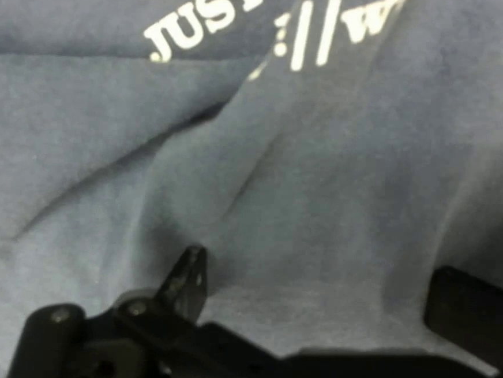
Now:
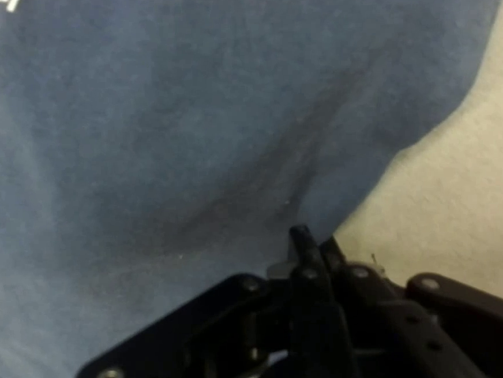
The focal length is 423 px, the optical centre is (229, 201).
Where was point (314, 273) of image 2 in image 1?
on the gripper
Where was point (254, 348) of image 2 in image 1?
on the gripper
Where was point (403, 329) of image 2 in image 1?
on the gripper
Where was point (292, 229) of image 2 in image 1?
moved
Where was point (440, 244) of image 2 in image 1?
out of view
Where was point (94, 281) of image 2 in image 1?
out of view
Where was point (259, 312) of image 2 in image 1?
on the gripper
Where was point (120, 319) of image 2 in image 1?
out of view
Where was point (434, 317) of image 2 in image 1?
on the gripper
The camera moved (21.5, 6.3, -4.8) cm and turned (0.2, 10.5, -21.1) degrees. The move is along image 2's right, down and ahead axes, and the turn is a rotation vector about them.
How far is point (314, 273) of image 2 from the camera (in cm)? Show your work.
Same point in image 1: it moves with the camera, so can't triangulate
Estimated depth ≈ 12.7 cm
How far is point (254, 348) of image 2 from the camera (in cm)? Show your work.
Same point in image 1: it moves with the camera, so can't triangulate
Estimated depth ≈ 12.4 cm
